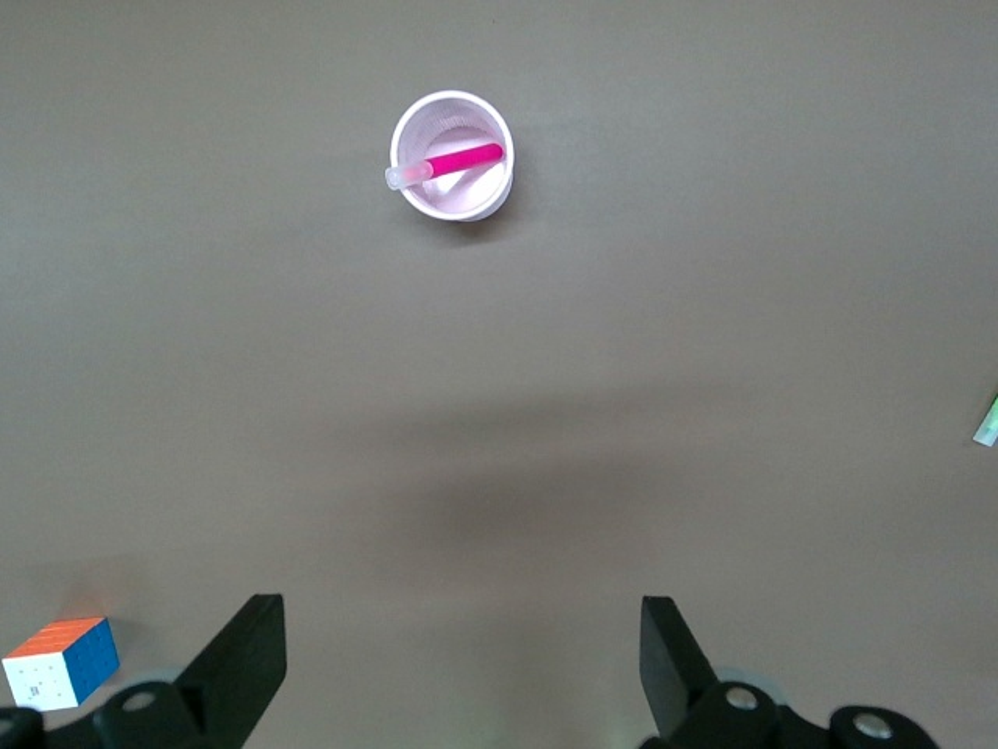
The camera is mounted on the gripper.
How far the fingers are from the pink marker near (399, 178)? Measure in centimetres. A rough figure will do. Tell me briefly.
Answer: The gap between the jaw tips and the pink marker near (399, 178) is about 33 cm.
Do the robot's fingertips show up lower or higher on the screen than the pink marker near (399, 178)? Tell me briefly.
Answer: In the image, the robot's fingertips appear lower than the pink marker near (399, 178).
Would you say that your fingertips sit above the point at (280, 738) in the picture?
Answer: Yes.
